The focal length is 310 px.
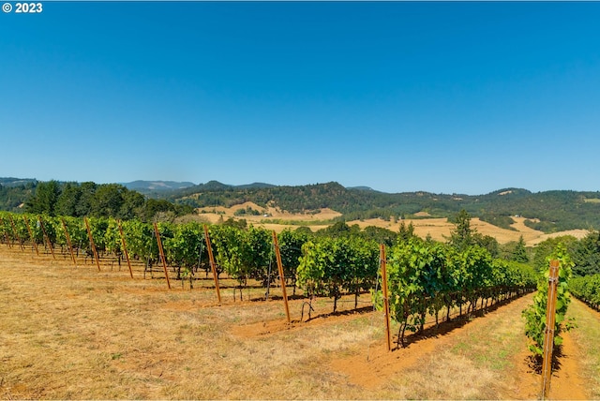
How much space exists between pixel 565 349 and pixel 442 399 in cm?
975

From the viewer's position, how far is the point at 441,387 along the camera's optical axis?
8172 mm

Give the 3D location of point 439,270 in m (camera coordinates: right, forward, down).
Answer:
(5.59, 12.27, 2.80)

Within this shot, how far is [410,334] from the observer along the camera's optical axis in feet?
44.0

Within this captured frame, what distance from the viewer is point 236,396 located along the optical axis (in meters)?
7.30

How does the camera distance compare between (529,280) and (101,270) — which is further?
(529,280)

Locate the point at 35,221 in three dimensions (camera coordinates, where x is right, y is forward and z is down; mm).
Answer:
(-31986, 36906, 2548)

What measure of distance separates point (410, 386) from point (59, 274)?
79.7ft

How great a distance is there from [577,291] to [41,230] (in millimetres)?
74800

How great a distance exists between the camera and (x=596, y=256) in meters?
73.0

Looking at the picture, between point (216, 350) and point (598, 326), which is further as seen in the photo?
point (598, 326)

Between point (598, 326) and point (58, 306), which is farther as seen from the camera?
point (598, 326)

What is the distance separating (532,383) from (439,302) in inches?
175

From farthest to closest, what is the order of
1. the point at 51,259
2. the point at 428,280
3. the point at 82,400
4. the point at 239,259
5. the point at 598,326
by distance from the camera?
the point at 51,259 > the point at 598,326 > the point at 239,259 > the point at 428,280 > the point at 82,400

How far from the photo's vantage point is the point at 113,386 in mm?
7449

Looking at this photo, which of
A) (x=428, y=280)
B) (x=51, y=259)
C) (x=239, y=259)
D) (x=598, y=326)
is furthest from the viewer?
(x=51, y=259)

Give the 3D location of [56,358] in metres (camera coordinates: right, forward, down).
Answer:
(-6.93, 8.71, 4.50)

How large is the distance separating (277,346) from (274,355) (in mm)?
900

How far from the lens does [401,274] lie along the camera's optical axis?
37.3 ft

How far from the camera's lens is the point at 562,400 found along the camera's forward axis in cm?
783

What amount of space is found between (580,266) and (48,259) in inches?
4089

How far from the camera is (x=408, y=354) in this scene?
34.5 feet

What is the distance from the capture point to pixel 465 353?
36.3ft
